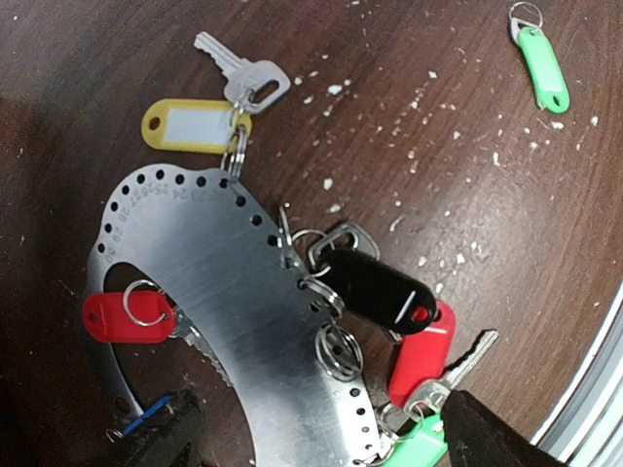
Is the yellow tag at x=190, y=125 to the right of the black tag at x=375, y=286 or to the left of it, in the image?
Left

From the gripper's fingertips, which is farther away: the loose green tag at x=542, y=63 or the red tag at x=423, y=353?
The loose green tag

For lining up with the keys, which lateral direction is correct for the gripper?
Left

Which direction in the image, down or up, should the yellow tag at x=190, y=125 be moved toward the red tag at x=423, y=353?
Down

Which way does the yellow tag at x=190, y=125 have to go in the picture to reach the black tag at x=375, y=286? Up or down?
Down

